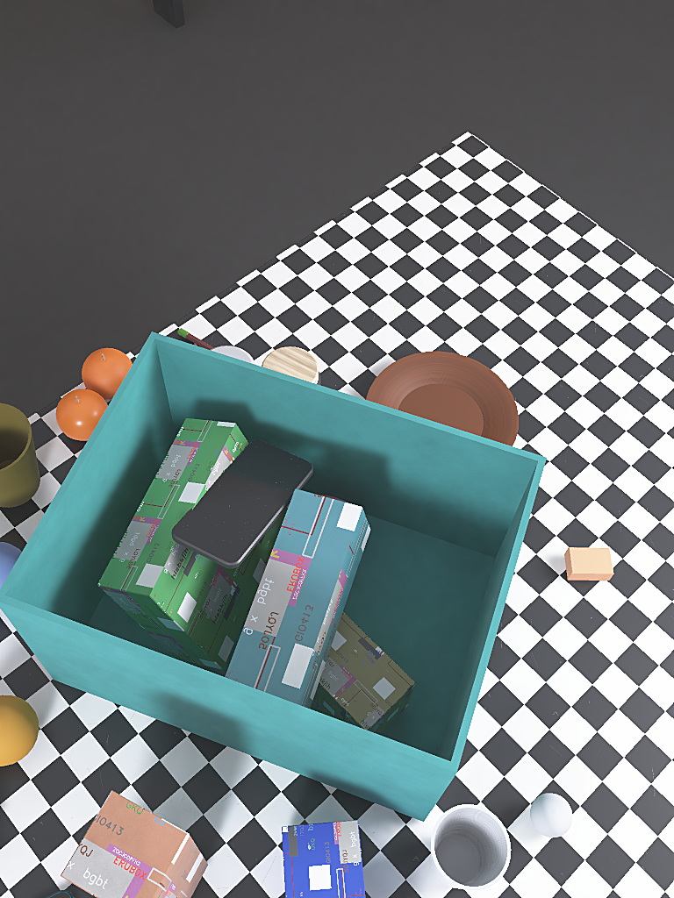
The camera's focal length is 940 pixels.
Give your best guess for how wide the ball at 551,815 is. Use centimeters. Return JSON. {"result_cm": 3.8}
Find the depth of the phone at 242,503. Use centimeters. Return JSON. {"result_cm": 89.2}
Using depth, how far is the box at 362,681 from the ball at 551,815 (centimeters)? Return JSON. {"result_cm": 21.5}
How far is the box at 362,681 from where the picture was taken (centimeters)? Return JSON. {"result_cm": 89.1}
